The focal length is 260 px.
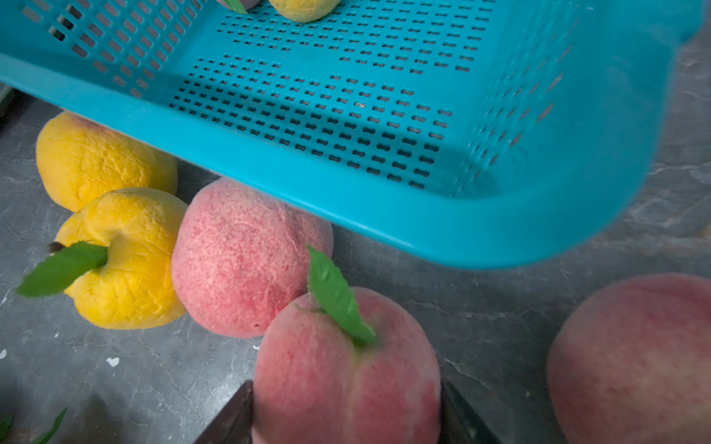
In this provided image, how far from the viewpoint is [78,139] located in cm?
14.8

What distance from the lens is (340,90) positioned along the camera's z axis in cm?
20.3

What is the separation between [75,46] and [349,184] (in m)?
0.287

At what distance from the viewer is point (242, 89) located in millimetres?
226

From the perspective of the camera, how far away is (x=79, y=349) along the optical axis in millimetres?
185

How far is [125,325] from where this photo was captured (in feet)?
0.425

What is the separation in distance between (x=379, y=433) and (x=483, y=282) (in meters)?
0.101

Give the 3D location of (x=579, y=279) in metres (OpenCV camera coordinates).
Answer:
(0.115, 0.027, 0.138)

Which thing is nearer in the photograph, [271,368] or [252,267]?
[271,368]

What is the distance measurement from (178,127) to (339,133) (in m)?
0.126

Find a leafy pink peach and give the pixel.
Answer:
(344,362)

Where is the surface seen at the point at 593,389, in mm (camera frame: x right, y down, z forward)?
(79, 52, 89)

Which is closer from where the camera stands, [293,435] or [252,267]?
[293,435]

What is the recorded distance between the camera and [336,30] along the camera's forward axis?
0.733 feet

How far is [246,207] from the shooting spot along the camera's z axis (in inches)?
4.26

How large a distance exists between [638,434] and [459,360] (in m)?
0.065

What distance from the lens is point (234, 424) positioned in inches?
2.78

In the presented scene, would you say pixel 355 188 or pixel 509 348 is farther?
pixel 509 348
